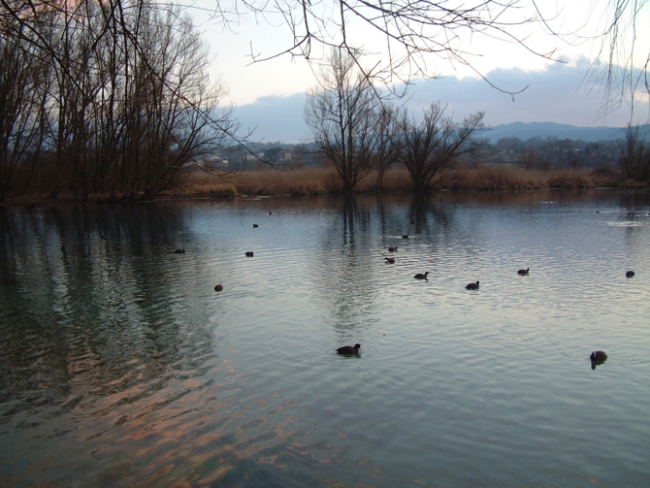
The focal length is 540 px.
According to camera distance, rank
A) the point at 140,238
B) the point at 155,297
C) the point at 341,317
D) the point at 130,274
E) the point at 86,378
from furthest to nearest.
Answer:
1. the point at 140,238
2. the point at 130,274
3. the point at 155,297
4. the point at 341,317
5. the point at 86,378

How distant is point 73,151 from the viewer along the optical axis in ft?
27.1

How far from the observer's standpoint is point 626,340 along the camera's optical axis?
6.93 m

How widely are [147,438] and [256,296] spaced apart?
4.95m

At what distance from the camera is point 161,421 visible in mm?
4965

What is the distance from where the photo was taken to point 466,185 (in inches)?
1813

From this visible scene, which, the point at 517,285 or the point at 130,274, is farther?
the point at 130,274

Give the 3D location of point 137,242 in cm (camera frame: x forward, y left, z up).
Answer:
(1709, 594, 6)

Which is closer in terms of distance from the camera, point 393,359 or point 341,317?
point 393,359

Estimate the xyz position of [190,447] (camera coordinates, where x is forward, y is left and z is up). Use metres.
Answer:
(4.53, 1.13, -1.71)

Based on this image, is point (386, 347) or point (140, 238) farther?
point (140, 238)

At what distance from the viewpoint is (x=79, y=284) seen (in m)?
10.9

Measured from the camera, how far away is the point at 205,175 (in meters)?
43.4

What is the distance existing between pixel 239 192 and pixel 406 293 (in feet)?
113

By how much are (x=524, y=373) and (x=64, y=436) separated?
463cm

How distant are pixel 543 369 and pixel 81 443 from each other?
4747 mm

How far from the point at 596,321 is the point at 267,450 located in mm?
5424

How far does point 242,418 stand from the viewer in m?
5.01

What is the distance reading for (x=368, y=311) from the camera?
8430mm

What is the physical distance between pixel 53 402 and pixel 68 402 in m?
0.16

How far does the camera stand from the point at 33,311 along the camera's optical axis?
8.78 meters

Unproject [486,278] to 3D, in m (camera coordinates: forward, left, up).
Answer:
(10.54, -3.15, -0.68)

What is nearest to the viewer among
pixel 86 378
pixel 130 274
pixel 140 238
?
pixel 86 378
